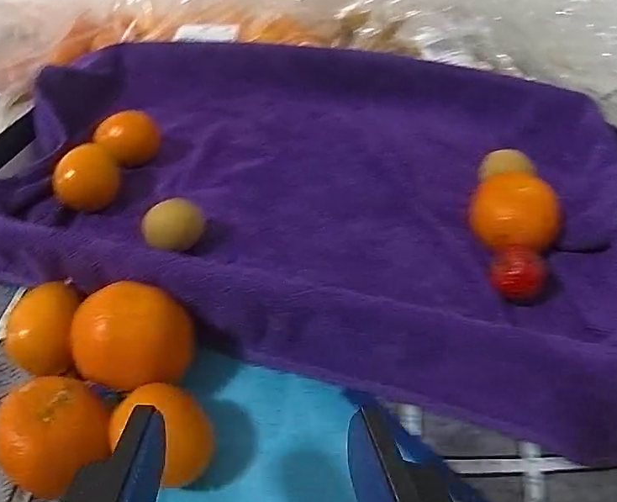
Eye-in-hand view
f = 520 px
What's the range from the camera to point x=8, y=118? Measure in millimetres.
About 295 millimetres
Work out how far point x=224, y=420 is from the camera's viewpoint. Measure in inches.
About 6.5 inches
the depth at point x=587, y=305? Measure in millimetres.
About 190 millimetres
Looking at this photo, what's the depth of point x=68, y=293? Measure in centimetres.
About 17.8 centimetres
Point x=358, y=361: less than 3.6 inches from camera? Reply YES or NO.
NO
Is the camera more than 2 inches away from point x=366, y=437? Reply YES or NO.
YES
